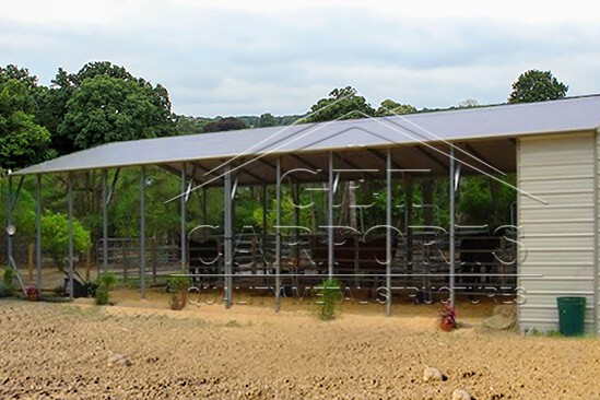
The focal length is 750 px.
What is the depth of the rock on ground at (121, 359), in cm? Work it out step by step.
Edge pixels: (107, 360), (132, 361)
Real span ≈ 25.6 cm
Apparent span = sqrt((132 - 107)^2 + (361 - 360)^2) = 25 px
Distance = focal length * real span / apparent span = 750 * 25.6 / 25 = 768.0 cm
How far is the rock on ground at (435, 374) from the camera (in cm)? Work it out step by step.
Edge pixels: (422, 376), (445, 376)
Real span ≈ 20.9 cm
Apparent span = 445 - 422 = 23 px
Distance = focal length * real span / apparent span = 750 * 20.9 / 23 = 681.5 cm
